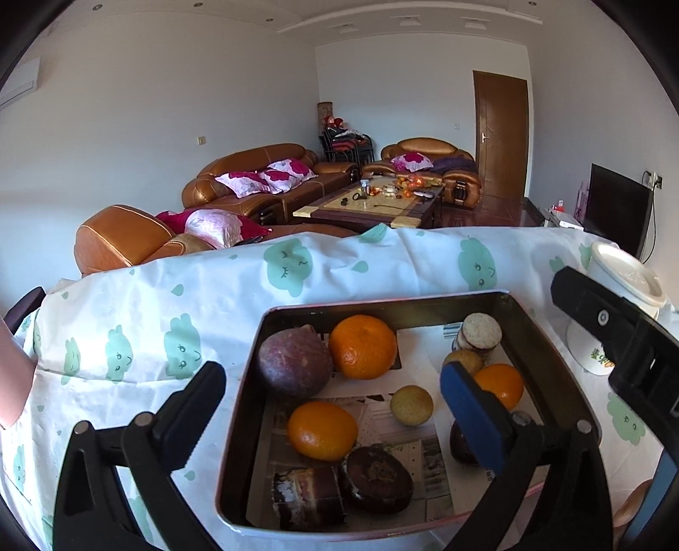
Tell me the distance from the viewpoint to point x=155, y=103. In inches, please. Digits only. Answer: 60.4
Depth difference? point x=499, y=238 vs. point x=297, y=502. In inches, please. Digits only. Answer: 5.7
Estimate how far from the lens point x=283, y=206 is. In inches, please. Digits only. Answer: 85.5
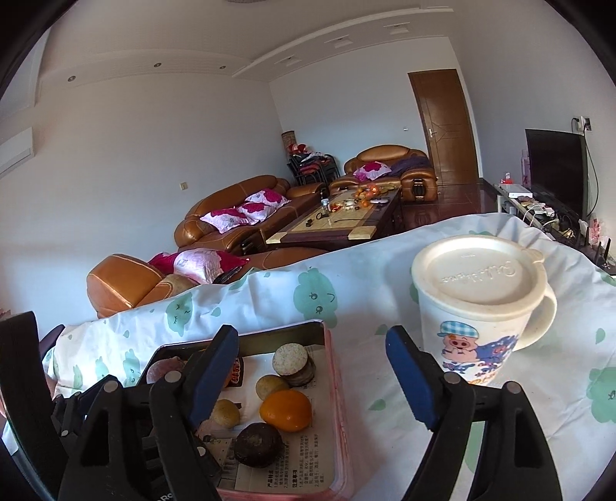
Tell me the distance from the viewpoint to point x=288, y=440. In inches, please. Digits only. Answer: 5.8
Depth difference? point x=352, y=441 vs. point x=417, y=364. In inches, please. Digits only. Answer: 2.4
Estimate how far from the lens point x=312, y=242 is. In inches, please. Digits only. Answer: 59.4
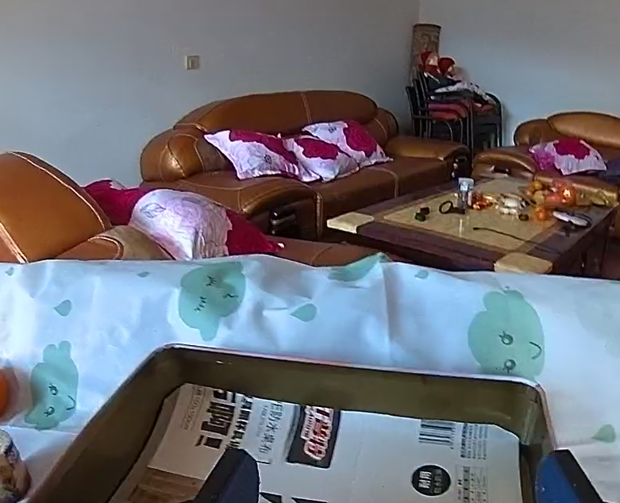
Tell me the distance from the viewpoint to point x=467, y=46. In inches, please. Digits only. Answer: 163.4
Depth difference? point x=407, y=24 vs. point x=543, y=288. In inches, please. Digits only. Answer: 157.3
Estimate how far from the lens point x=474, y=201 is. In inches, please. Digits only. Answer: 75.9
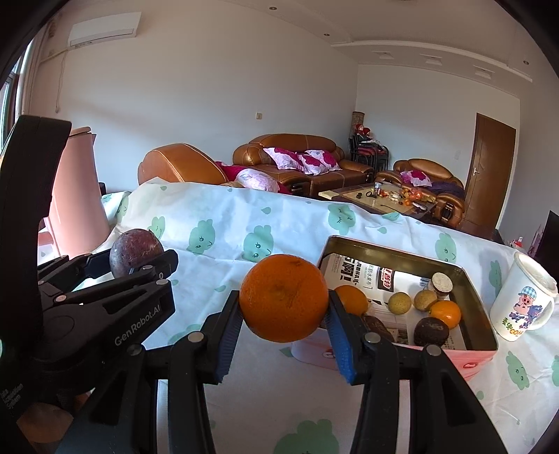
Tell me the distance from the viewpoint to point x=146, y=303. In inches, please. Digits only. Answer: 3.2
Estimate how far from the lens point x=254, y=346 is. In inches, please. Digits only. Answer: 6.9
